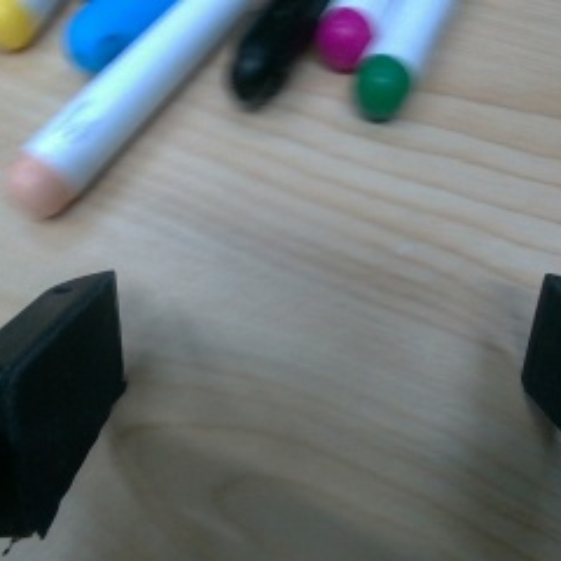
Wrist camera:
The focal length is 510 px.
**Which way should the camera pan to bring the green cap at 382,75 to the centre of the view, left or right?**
right

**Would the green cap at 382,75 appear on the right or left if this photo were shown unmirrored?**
right

